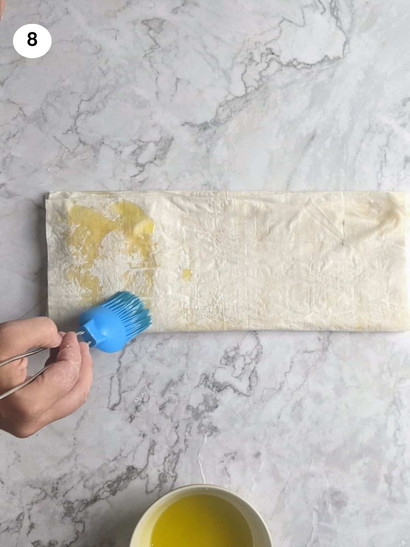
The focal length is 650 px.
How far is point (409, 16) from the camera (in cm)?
56.6
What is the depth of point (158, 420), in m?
0.55
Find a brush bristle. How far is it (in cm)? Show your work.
Position in the image: (130, 312)
Opposite edges: (114, 294), (143, 330)
Size in pixels = √((143 − 114)² + (330 − 294)²) = 46 px
Physical size ≈ 3.7 cm
Depth = focal length × physical size ÷ size in pixels = 650 × 3.7 ÷ 46 = 52.3 cm
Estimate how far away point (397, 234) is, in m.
0.55
